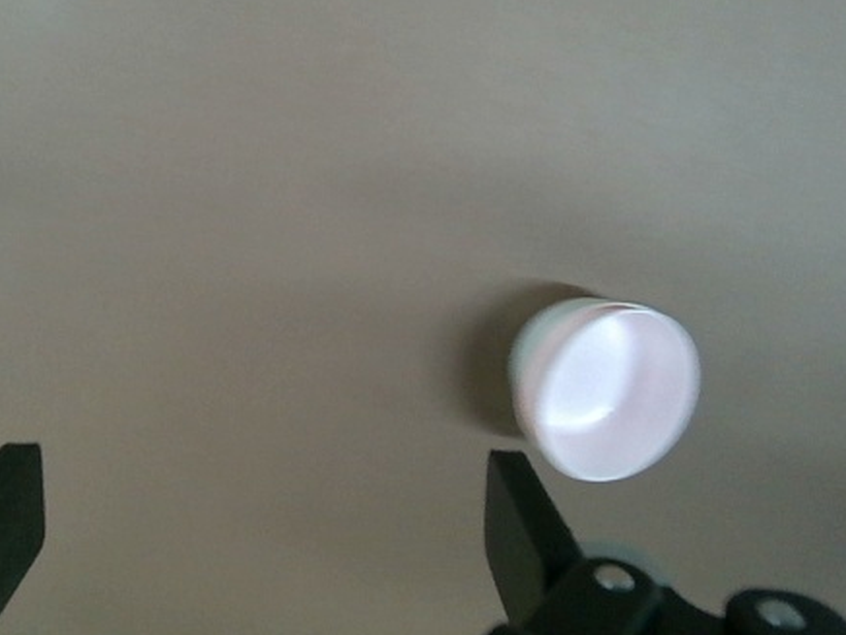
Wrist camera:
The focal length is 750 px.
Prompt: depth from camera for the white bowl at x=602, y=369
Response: 48.8 cm

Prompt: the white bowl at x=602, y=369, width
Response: 12.3 cm

